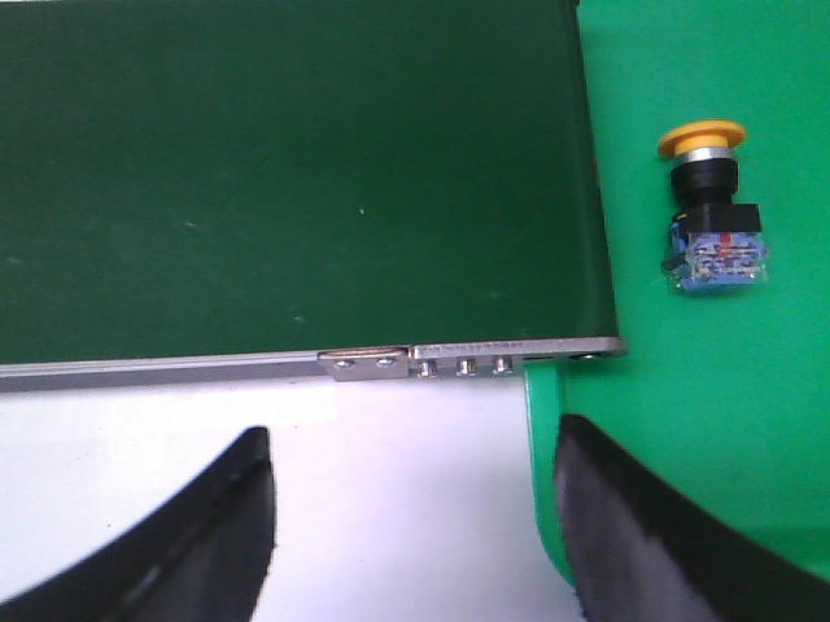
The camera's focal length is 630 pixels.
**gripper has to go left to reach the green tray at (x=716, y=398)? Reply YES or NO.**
NO.

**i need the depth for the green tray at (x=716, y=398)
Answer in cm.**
29.0

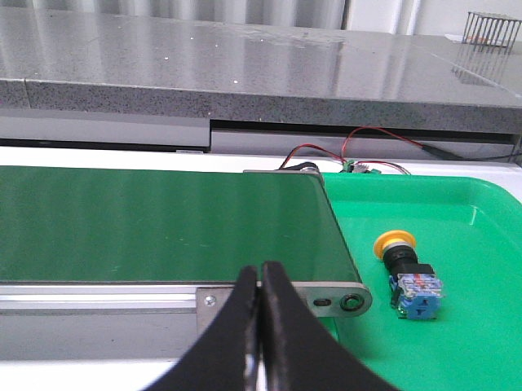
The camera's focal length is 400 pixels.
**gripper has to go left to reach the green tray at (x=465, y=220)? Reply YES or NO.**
NO.

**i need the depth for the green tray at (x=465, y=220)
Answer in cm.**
42.4

